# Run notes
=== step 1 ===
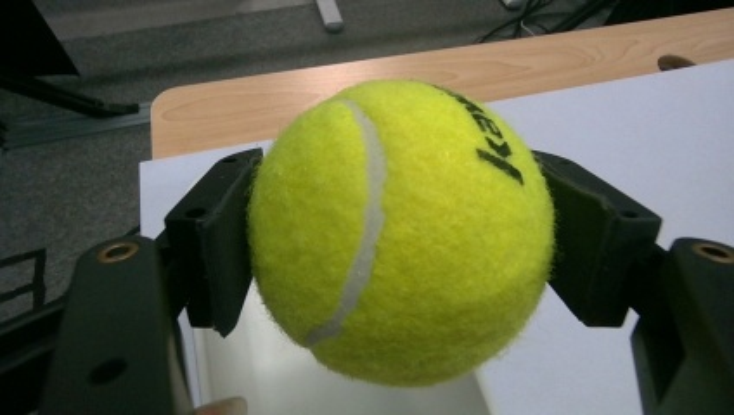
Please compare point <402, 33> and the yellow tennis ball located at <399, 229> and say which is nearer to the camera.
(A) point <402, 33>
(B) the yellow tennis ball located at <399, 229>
B
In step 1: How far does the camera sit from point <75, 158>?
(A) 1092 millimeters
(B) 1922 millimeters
A
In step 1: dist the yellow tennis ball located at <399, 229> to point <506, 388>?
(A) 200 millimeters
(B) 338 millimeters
A
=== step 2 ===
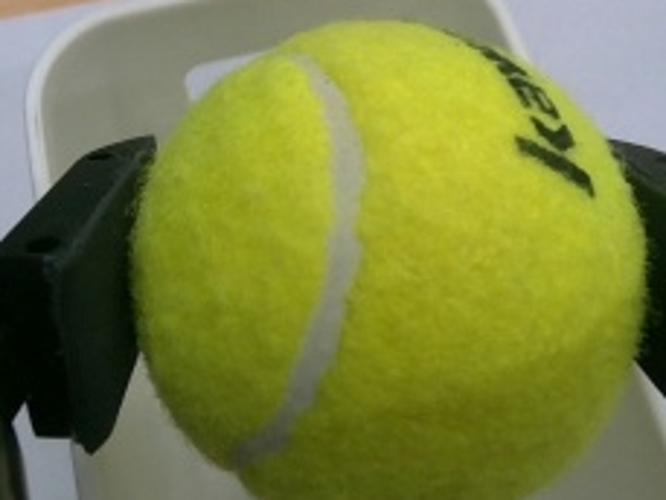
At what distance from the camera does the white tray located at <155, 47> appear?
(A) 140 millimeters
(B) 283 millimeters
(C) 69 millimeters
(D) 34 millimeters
A
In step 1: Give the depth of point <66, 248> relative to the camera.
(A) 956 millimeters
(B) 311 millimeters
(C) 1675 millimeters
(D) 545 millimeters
A
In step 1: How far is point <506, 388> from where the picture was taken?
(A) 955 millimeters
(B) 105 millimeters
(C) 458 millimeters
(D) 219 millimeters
D
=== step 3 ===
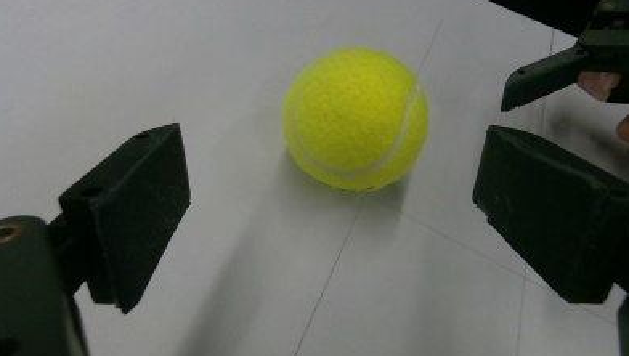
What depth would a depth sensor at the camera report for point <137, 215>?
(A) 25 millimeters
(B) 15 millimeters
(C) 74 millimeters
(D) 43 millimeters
C
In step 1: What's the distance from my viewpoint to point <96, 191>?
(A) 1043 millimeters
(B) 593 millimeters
A
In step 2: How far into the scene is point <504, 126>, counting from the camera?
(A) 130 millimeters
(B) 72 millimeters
B
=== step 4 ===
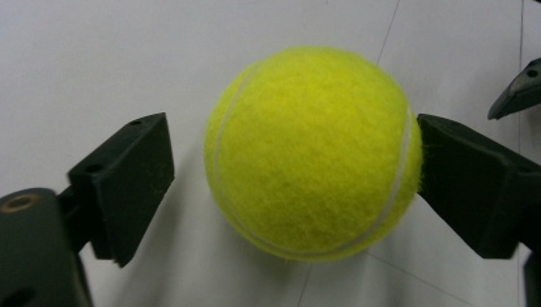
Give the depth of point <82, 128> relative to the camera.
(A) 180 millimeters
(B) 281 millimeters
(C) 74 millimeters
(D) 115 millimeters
D
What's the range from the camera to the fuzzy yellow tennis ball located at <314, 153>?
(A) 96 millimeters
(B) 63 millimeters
B
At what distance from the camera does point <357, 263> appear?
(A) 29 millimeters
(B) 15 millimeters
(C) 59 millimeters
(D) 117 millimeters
D
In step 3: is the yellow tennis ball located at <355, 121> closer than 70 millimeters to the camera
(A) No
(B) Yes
A
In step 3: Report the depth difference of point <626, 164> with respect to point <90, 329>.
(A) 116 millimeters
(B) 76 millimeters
A
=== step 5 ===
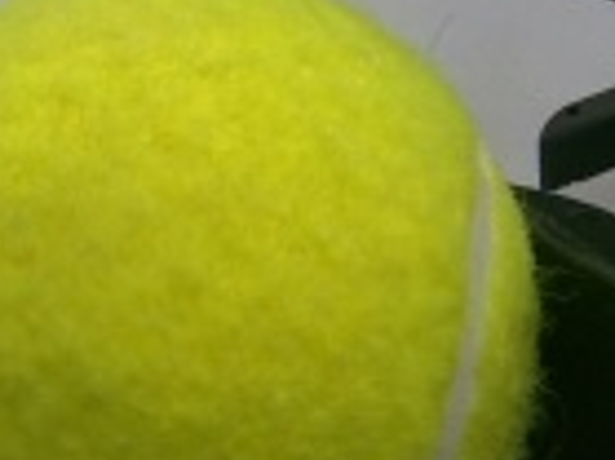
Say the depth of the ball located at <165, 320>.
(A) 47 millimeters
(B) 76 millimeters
B
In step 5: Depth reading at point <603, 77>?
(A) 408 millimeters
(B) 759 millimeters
A
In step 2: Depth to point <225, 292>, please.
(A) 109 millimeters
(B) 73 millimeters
B
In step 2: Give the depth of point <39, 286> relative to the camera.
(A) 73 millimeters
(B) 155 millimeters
A
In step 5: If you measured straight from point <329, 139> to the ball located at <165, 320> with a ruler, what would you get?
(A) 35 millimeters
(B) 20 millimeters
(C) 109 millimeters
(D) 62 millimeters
B
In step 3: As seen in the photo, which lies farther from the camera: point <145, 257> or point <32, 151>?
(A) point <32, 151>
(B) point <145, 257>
A
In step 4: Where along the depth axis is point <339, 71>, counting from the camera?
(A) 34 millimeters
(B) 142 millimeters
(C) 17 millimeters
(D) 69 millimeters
D
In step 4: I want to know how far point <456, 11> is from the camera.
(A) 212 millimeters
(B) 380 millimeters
A
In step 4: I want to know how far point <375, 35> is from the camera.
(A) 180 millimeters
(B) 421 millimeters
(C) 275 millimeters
A
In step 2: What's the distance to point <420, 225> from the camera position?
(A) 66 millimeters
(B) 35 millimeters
A
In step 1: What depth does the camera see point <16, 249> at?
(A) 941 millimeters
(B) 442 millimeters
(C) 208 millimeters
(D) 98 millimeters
A
